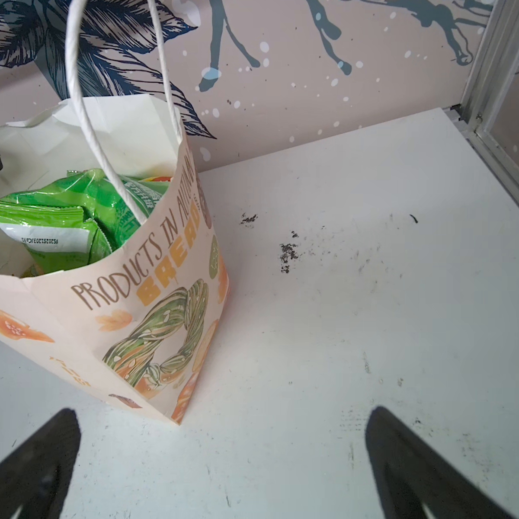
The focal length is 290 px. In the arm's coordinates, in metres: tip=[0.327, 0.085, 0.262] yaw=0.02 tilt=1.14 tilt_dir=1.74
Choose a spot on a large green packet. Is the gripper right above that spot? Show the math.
Large green packet: at (61, 215)
Where the gripper would land: (298, 468)
Gap right in the image ≈ -0.131 m
Gap up in the image ≈ 0.140 m
Image right, in the arm's axes = (cos(yaw), sin(yaw)) = (cos(0.02), sin(0.02)) = (1.000, 0.020)
Image up, in the arm's axes = (-sin(yaw), cos(yaw)) = (-0.020, 1.000)
Move = gap right × image right + gap up × image up = -0.131 × (1.000, 0.020) + 0.140 × (-0.020, 1.000) = (-0.134, 0.137) m
New position = tip + move = (0.327, 0.085) + (-0.134, 0.137) = (0.193, 0.222) m
Distance to move = √((-0.134)² + 0.137²) = 0.192 m
Lined up (within 0.02 m)? 0.192 ≥ 0.02, so no
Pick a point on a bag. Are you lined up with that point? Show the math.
Bag: at (124, 315)
Where the gripper would land: (298, 468)
Gap right in the image ≈ -0.080 m
Gap up in the image ≈ 0.069 m
Image right, in the arm's axes = (cos(yaw), sin(yaw)) = (cos(0.02), sin(0.02)) = (1.000, 0.020)
Image up, in the arm's axes = (-sin(yaw), cos(yaw)) = (-0.020, 1.000)
Move = gap right × image right + gap up × image up = -0.080 × (1.000, 0.020) + 0.069 × (-0.020, 1.000) = (-0.081, 0.067) m
New position = tip + move = (0.327, 0.085) + (-0.081, 0.067) = (0.246, 0.152) m
Distance to move = √((-0.081)² + 0.067²) = 0.105 m
Lined up (within 0.02 m)? 0.105 ≥ 0.02, so no
